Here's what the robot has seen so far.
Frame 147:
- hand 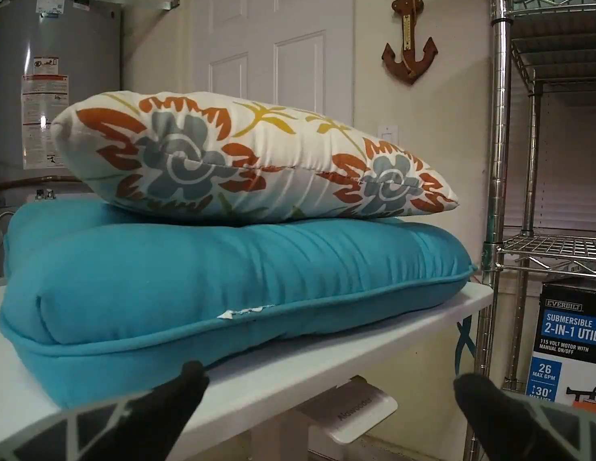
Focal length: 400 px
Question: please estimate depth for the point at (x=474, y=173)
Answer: 41.5 in

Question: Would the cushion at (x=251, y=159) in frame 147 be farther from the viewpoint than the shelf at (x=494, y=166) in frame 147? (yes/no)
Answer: No

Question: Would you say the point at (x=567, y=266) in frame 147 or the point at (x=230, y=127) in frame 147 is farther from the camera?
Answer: The point at (x=567, y=266) in frame 147

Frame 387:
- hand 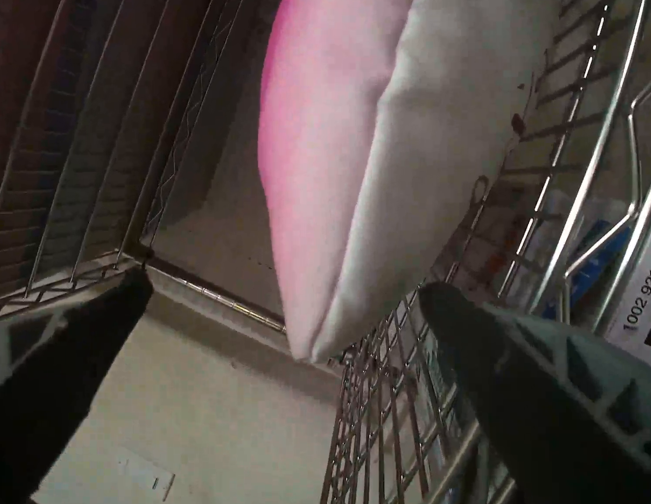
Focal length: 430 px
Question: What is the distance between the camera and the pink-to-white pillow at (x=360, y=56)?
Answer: 5.9 in

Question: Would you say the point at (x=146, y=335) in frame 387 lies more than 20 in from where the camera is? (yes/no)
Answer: Yes

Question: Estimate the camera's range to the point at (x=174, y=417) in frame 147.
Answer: 3.6 in

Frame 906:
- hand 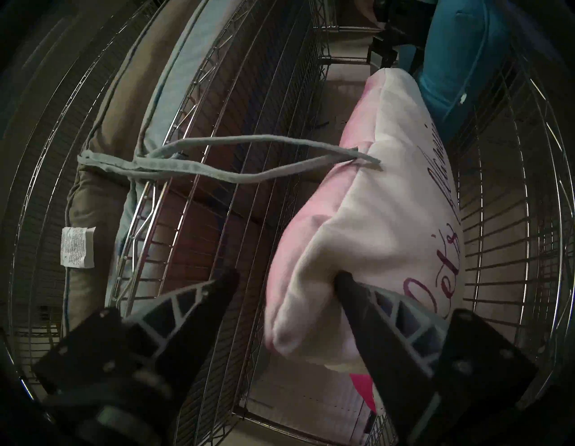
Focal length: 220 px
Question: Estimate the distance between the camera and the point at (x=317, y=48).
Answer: 25.4 in

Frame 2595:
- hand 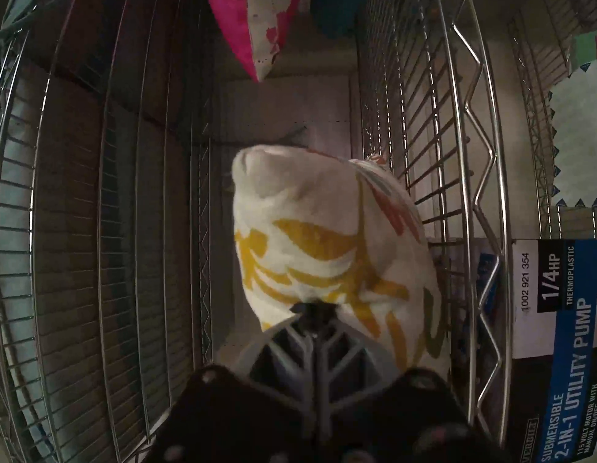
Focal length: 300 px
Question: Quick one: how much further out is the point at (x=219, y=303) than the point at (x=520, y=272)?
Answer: 20.3 in

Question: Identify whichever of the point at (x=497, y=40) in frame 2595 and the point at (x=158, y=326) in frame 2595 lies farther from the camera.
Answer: The point at (x=497, y=40) in frame 2595

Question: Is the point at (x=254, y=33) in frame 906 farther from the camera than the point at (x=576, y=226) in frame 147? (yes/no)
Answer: No

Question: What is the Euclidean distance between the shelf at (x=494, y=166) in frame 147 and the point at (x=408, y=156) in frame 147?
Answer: 9.7 in

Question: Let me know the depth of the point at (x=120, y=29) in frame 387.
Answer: 15.0 in

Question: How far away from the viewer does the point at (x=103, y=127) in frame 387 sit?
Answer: 16.8 in

